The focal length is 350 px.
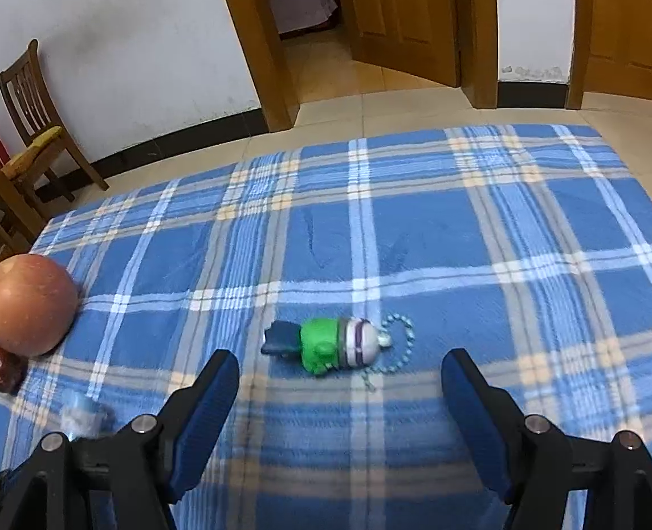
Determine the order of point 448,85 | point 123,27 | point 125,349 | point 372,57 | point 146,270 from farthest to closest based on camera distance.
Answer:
point 372,57
point 448,85
point 123,27
point 146,270
point 125,349

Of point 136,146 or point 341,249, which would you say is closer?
point 341,249

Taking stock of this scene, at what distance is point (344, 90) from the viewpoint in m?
1.633

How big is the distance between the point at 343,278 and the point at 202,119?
151.6 cm

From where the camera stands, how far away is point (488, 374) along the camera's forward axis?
0.396ft

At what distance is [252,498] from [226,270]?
0.119 m

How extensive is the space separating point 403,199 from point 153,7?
144.4 cm

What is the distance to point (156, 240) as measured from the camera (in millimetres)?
223

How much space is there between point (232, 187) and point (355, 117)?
1.331m

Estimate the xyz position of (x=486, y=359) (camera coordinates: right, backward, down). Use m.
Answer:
(0.063, -0.125, 0.037)

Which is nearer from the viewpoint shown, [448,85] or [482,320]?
[482,320]

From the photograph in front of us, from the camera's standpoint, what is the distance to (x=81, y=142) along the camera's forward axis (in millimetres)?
1436

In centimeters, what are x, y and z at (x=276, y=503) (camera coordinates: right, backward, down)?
(-1.9, -10.8, 8.9)

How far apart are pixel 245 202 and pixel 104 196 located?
175.2cm

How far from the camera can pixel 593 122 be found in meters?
1.086

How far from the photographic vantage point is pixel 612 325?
113mm

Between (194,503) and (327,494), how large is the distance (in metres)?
0.057

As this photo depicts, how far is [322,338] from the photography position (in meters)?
0.127

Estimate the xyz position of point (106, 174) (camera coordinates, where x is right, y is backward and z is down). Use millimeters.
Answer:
(-1230, -1630, -503)

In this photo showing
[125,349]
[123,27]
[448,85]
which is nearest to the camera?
[125,349]

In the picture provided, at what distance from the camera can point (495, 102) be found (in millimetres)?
1231

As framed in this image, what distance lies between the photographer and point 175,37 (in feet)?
3.582
